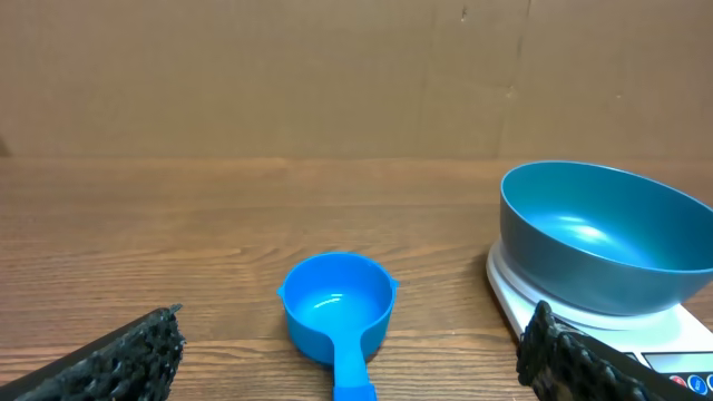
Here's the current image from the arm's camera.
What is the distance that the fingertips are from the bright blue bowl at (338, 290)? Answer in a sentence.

The distance from the fingertips to the bright blue bowl at (338, 290) is 9.1 in.

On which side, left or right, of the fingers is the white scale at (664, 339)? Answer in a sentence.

In the photo, the white scale at (664, 339) is found to the right of the gripper.

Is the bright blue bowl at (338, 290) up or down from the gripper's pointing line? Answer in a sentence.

In the gripper frame, pointing straight at the bright blue bowl at (338, 290) requires the gripper to move down.

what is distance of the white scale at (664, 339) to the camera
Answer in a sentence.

In camera coordinates, the white scale at (664, 339) has a depth of 10.9 in.

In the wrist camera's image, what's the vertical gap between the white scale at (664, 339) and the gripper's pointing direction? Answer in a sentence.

Viewed through the wrist-mounted camera, the white scale at (664, 339) is displaced vertically from the gripper's boresight by 5.8 in down.

